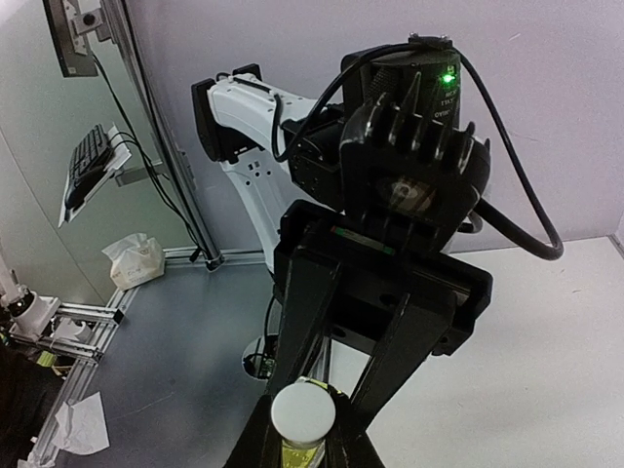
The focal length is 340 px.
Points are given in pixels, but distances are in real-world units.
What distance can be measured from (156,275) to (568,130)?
3.348 ft

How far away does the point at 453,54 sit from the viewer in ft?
0.491

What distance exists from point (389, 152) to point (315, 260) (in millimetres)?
70

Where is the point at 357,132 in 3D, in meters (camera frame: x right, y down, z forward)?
(0.012, -0.023, 0.074)

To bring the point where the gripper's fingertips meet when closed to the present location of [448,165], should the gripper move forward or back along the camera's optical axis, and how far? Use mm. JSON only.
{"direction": "back", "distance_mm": 27}

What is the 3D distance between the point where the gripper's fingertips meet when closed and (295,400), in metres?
0.019

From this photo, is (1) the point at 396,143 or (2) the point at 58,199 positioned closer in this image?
(1) the point at 396,143

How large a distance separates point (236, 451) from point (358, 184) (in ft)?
0.244

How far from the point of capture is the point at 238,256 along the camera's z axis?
0.810m

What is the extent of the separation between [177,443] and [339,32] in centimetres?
73.6

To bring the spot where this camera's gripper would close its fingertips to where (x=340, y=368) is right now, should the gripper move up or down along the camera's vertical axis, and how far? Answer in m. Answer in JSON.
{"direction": "down", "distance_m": 0.175}

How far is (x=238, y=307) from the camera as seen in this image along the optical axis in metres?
0.694

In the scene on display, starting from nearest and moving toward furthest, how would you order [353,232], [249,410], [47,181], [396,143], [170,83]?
[396,143]
[353,232]
[249,410]
[170,83]
[47,181]

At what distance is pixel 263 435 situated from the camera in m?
0.072

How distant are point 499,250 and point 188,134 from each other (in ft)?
2.351

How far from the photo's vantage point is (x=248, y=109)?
32.4 cm

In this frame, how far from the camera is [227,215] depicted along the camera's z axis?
29.77 inches

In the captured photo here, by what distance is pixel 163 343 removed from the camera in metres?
0.649

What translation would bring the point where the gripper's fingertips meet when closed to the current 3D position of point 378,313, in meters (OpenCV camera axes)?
(0.030, -0.017, 0.047)

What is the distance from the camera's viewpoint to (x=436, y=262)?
137 millimetres

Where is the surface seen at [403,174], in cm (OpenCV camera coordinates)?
(2.3, -1.4, 7.6)

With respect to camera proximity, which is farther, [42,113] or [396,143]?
[42,113]

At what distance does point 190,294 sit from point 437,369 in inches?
22.01

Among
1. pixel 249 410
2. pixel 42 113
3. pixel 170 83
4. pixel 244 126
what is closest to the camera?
pixel 244 126

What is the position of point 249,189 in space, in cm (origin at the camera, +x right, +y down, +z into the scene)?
(-7.9, -6.4, 46.7)

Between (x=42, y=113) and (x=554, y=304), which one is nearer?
(x=554, y=304)

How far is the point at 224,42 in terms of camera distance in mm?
515
